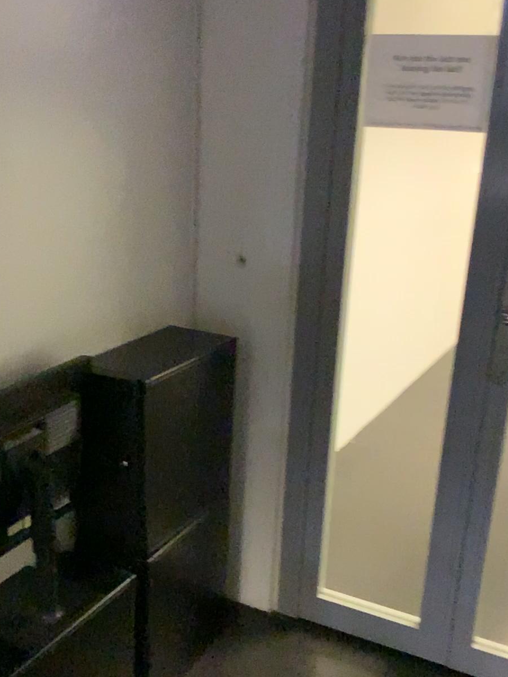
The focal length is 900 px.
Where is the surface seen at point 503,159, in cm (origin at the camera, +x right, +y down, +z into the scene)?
(57, -41, 213)

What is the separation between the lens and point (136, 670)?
2.14m

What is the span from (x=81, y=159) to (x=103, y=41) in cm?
26

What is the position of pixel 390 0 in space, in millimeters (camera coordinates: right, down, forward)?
(564, -1409, 3898)

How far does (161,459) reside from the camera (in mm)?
2258

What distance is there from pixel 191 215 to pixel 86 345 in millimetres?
557

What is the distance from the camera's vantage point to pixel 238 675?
96.2 inches

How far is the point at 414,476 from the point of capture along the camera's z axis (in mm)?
3799

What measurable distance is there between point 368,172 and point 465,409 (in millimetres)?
1687

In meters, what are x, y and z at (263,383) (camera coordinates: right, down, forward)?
(0.03, 0.13, 2.54)

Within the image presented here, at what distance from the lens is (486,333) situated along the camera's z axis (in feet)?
7.29

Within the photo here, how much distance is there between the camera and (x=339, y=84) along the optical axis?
229 cm

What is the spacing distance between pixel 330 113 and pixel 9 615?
1.42 m

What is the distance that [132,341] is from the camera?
7.65ft

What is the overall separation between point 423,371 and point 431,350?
141 mm

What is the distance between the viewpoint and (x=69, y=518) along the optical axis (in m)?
1.92

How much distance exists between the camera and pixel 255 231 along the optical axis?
7.99 ft
